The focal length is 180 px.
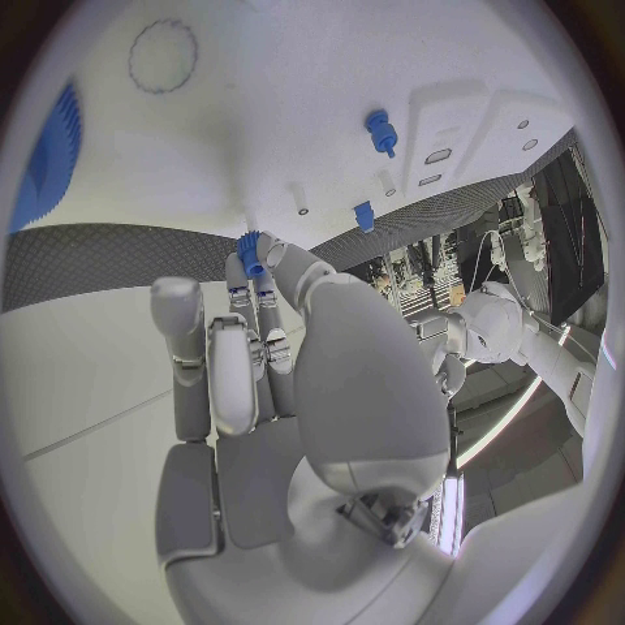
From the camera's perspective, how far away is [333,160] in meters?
0.10

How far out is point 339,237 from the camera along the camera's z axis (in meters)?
0.28

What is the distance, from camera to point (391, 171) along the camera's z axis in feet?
0.41

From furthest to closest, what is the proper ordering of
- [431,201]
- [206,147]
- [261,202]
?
[431,201], [261,202], [206,147]

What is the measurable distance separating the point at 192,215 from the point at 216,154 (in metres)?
0.05

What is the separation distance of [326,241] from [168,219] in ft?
0.77

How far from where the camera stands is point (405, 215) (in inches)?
10.00

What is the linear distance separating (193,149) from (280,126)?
44mm

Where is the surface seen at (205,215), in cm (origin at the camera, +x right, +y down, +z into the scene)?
(-7.6, -5.9, 11.2)

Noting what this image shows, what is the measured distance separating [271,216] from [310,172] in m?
0.06

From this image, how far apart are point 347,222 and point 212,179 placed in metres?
0.18

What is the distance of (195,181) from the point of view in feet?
0.26

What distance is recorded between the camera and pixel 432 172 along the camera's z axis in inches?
4.68

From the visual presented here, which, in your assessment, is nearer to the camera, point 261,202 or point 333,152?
point 333,152

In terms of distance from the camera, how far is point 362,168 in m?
0.12

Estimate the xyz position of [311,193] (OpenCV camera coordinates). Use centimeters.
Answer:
(0.5, -8.1, 13.6)

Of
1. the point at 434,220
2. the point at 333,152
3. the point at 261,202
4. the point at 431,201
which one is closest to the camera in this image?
the point at 333,152

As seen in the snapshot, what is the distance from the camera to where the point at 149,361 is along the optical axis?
666 millimetres

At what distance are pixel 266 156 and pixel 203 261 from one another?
15.4 centimetres

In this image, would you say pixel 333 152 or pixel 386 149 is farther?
pixel 333 152

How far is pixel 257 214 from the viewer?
0.14 metres

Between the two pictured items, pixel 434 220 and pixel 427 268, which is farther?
pixel 427 268

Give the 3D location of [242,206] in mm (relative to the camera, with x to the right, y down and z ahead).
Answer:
(-49, -66, 121)
